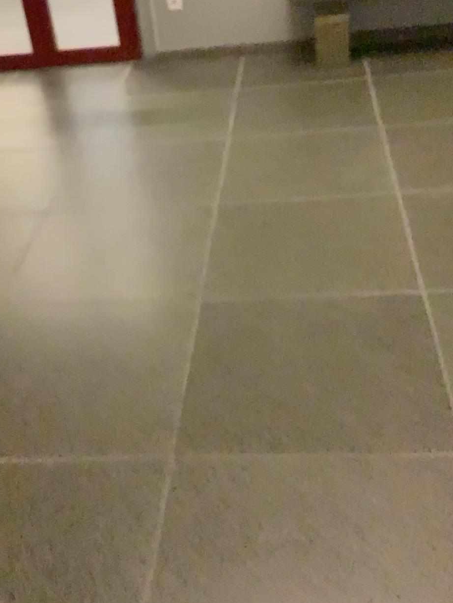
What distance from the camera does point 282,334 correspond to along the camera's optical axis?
2315 millimetres

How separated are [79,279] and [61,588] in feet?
4.02

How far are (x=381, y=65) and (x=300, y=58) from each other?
0.50 metres

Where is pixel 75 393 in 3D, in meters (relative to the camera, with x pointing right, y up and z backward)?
(-0.42, -0.25, -2.20)

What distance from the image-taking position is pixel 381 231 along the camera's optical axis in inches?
108

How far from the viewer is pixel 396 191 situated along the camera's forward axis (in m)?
3.00

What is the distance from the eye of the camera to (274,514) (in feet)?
5.83

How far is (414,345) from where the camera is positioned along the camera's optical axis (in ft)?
7.25

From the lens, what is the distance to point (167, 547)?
1728 mm

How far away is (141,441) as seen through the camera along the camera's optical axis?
2014 mm

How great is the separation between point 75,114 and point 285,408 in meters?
2.57

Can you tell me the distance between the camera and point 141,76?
4.50 metres

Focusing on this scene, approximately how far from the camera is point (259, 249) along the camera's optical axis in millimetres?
2726

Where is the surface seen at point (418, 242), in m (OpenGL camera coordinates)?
(0.64, 0.20, -2.66)

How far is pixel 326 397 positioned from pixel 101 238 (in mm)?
1197

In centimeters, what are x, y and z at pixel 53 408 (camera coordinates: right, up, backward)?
(-47, -29, -215)

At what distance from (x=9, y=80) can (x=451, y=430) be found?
12.1 feet

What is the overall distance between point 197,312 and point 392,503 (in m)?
0.91
